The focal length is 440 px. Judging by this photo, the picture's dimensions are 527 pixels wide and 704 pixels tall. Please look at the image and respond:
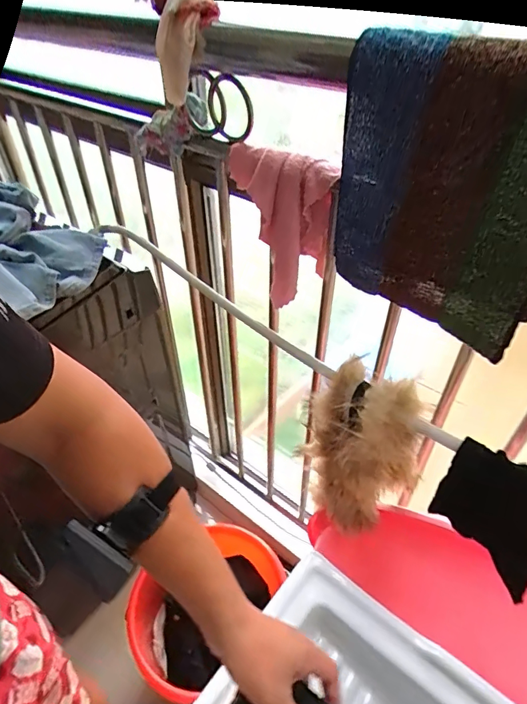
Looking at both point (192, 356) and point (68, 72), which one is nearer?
point (68, 72)

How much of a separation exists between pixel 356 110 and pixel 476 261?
21.6 cm

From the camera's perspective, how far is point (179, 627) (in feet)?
3.33

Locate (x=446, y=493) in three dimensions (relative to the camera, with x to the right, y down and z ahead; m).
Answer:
(0.221, 0.171, 0.529)

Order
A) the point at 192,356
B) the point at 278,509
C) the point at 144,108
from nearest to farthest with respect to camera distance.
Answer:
the point at 144,108
the point at 278,509
the point at 192,356

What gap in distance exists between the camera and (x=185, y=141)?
0.71 meters

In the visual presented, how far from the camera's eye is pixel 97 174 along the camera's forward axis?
3.148 ft

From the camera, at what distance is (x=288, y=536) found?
1.26m

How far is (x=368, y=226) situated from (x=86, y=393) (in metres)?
0.39

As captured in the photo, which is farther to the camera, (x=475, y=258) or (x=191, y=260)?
(x=191, y=260)

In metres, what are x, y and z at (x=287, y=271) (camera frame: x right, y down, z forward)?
(0.038, -0.126, 0.685)

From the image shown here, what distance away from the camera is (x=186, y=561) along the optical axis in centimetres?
39.6

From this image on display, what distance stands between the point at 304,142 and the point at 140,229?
43.7 cm

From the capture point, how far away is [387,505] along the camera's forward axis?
2.289ft

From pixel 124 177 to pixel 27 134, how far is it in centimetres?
36.6

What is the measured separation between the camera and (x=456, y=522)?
1.745ft

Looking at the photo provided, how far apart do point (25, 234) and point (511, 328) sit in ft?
2.58

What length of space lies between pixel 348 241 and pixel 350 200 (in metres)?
0.06

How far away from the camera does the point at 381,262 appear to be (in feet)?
1.91

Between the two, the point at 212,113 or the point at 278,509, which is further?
the point at 278,509

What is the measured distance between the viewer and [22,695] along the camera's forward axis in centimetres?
53.2

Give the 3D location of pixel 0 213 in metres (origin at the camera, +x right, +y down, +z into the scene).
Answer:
(-0.476, -0.251, 0.793)

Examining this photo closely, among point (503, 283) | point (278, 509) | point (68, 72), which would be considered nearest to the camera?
point (503, 283)
